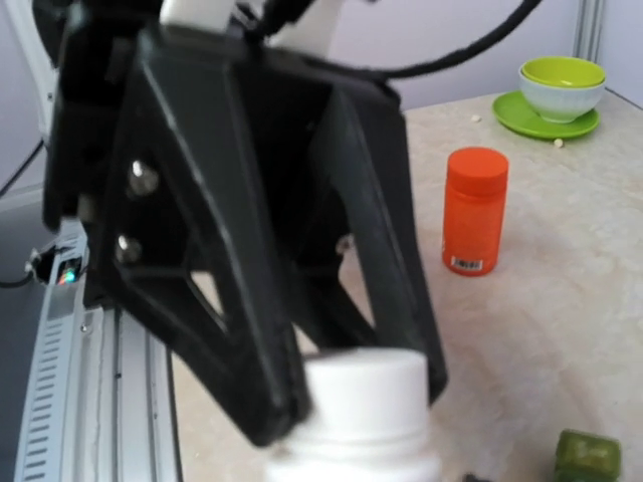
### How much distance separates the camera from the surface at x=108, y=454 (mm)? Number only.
349

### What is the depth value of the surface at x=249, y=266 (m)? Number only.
0.087

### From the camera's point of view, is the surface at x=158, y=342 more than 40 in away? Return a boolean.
False

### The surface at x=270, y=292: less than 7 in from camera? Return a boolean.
True

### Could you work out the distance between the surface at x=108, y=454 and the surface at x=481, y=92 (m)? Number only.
0.758

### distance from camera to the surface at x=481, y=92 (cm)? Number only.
81.9

